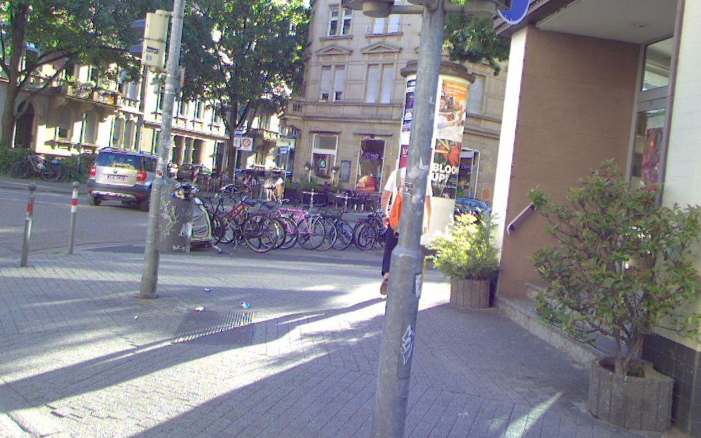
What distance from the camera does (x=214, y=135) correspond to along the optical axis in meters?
57.6

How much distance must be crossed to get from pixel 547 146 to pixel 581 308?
315 centimetres

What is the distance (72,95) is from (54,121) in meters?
2.05

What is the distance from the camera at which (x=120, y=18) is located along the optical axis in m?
25.3

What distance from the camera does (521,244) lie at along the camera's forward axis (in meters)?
7.37

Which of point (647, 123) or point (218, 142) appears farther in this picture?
point (218, 142)

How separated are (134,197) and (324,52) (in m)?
21.3

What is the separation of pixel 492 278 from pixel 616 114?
2.31 metres

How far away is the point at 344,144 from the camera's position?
35710 mm

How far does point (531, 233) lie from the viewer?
737 cm

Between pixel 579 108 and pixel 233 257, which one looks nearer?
pixel 579 108

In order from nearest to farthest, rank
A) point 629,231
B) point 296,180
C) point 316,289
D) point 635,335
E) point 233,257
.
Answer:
point 629,231 < point 635,335 < point 316,289 < point 233,257 < point 296,180

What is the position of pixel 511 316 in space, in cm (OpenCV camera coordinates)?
(172, 100, 700)

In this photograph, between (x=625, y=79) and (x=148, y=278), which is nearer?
(x=625, y=79)

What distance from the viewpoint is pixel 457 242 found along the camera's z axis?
611 inches

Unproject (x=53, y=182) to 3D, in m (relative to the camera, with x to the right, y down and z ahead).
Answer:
(-12.32, -1.48, 26.67)

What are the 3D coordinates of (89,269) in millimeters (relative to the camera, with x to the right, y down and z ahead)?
(-3430, 635, 8481)

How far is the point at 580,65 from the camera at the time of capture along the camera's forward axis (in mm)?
7301

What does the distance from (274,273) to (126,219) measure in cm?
834

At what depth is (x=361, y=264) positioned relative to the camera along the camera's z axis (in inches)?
476

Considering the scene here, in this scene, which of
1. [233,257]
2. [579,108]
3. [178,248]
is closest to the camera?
[178,248]

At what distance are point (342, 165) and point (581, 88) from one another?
1128 inches

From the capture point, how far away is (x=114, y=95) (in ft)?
146
